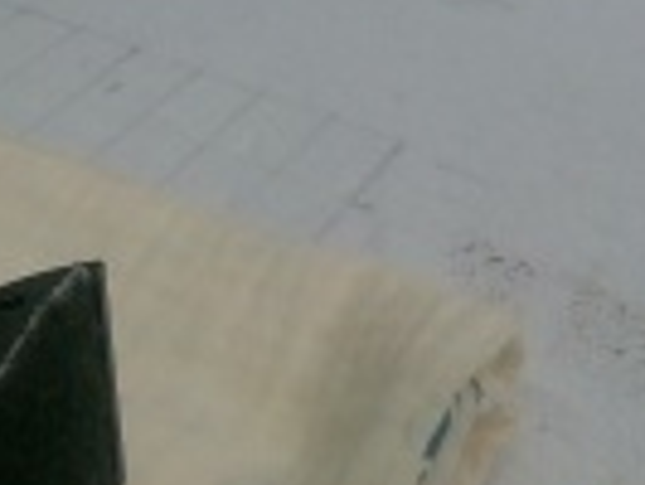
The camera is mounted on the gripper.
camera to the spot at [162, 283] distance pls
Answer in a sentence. The spot at [162, 283] sits 0.199 m from the camera.
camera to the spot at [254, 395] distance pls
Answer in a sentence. The spot at [254, 395] sits 0.182 m from the camera.
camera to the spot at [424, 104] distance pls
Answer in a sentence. The spot at [424, 104] sits 0.258 m from the camera.
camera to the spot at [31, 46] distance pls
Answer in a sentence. The spot at [31, 46] sits 0.280 m from the camera.
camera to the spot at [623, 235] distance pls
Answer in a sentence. The spot at [623, 235] sits 0.223 m from the camera.
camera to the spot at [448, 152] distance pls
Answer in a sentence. The spot at [448, 152] sits 0.245 m from the camera.
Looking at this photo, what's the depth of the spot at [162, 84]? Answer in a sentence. The spot at [162, 84] is at a depth of 0.267 m.
